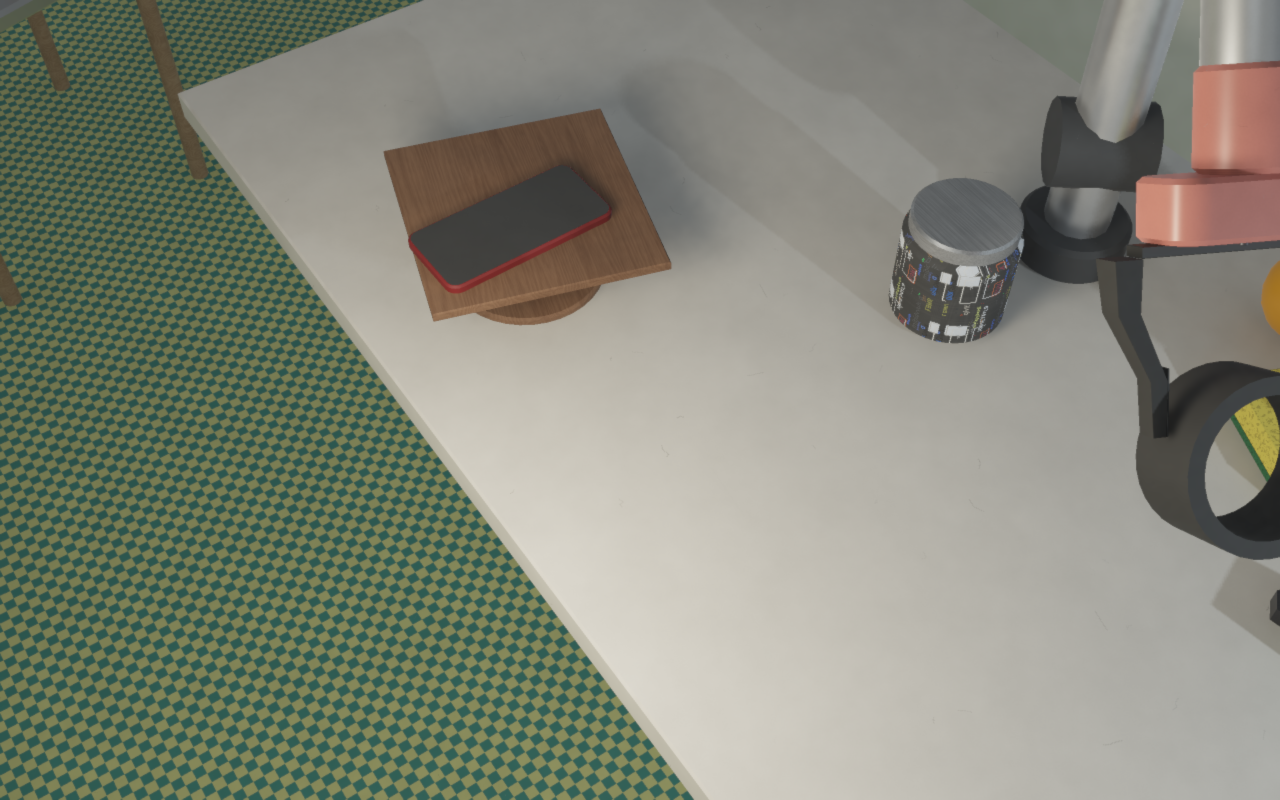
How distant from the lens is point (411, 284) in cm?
112.0

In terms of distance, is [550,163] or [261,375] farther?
[261,375]

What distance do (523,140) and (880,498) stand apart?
0.40 metres

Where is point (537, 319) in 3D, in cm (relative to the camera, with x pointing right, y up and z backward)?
(-7.9, 6.2, -108.7)

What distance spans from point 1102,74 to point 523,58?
1.760 ft

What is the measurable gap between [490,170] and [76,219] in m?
1.50

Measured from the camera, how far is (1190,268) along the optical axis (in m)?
1.13

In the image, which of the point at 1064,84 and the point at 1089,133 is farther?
the point at 1064,84

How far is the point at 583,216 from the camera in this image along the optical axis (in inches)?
41.61

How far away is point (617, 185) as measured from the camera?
1091 millimetres

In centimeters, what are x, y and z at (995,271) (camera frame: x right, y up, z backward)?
(25.6, 9.3, -102.1)

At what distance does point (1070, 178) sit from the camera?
3.448ft

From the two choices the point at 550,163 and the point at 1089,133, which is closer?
the point at 1089,133

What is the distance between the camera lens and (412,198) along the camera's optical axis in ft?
3.55

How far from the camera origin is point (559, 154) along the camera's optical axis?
111.4 centimetres

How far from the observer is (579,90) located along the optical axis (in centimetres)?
127.5

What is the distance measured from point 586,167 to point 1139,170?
1.356 feet
